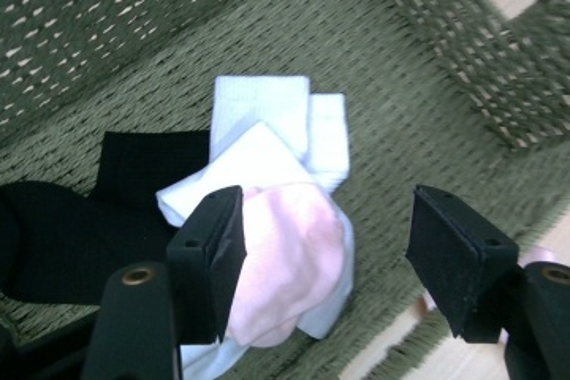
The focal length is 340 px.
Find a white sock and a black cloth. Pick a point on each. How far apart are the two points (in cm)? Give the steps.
White sock: at (268, 98), depth ≈ 25.0 cm
Black cloth: at (60, 238), depth ≈ 22.0 cm
Difference across the image ≈ 16.3 cm
Depth difference = 25.0 - 22.0 = 3.0 cm
Straight-line distance = sqrt(difference across the image^2 + depth difference^2) = sqrt(16.3^2 + 3.0^2) = 16.6 cm
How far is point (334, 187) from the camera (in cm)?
25.6
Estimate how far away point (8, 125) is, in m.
0.234
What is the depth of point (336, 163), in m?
0.259
